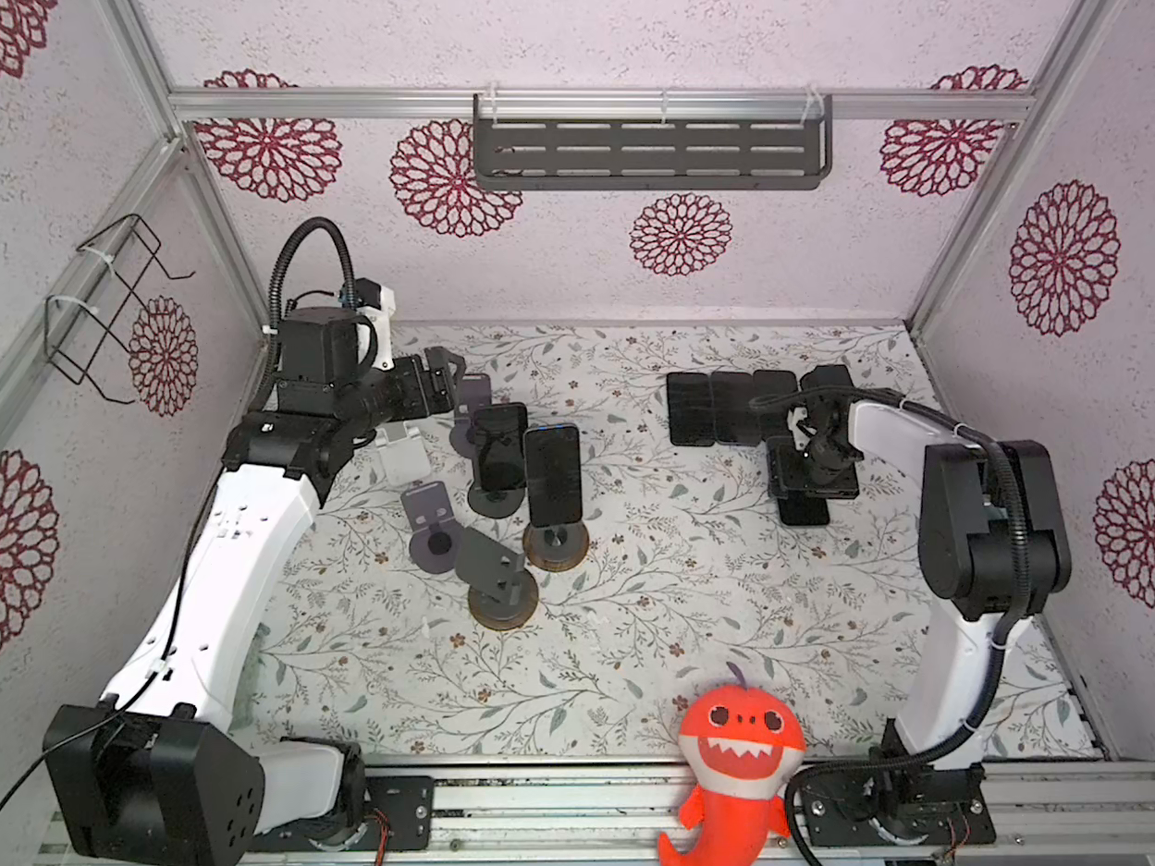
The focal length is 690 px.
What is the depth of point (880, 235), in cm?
114.9
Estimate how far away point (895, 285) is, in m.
1.234
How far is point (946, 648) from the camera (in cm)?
59.7
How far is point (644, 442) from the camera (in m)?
1.083
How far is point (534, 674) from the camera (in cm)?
85.5
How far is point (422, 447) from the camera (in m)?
1.065
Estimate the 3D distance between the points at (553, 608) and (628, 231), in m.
0.616
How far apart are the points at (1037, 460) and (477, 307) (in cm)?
91.7
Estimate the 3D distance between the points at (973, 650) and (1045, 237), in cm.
67.7
